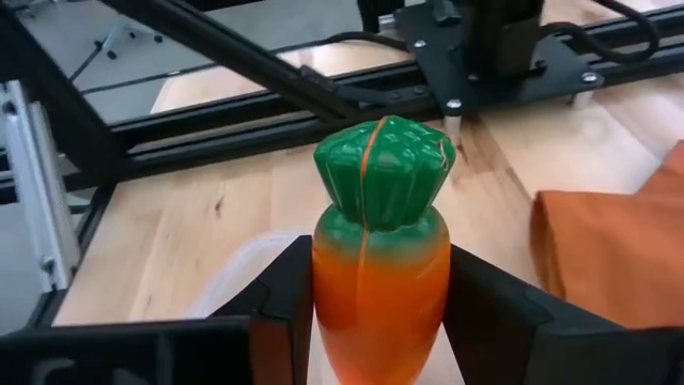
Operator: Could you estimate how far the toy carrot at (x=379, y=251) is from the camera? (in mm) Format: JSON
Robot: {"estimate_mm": 80}
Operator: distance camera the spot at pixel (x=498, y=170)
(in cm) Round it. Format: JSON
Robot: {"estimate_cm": 25}
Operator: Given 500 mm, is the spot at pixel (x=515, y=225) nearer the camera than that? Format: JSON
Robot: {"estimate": true}
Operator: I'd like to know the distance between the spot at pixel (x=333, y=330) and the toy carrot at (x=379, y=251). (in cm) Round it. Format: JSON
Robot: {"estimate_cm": 3}
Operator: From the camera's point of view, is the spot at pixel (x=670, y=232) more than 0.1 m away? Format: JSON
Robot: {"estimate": true}
